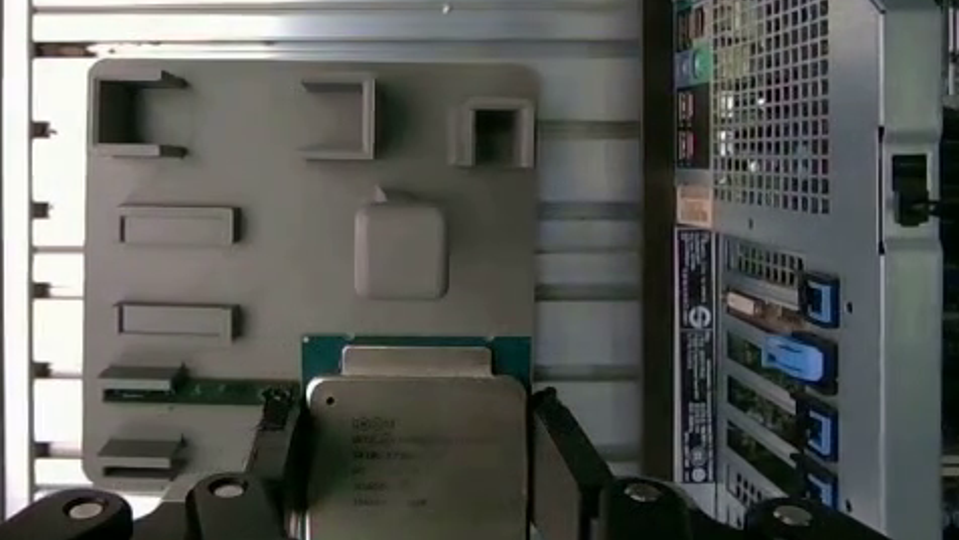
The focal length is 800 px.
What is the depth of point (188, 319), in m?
0.376
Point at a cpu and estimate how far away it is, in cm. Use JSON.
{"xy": [416, 472], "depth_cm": 15.1}
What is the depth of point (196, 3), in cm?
39.4
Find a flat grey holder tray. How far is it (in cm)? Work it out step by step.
Pixel: (230, 266)
Endpoints: (84, 274), (536, 285)
Apparent span = sqrt((536 - 84)^2 + (285 - 274)^2) = 452 px
Physical span ≈ 21.8 cm
Depth = focal length * physical span / apparent span = 800 * 21.8 / 452 = 38.6 cm
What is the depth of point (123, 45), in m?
0.395
